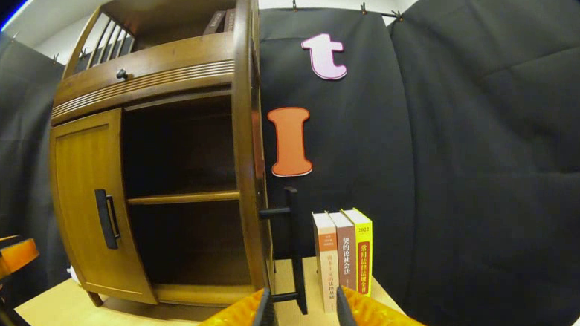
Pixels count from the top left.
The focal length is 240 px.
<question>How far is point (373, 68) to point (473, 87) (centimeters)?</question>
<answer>Approximately 57.0 centimeters.</answer>
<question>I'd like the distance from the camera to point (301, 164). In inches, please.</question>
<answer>45.9 inches from the camera.</answer>
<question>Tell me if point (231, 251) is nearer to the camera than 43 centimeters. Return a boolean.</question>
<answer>false</answer>
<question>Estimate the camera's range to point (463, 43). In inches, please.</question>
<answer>Looks like 28.1 inches.</answer>
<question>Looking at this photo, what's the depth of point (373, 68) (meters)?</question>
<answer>Maybe 1.160 meters.</answer>
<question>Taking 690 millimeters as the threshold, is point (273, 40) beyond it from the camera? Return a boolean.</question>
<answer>true</answer>
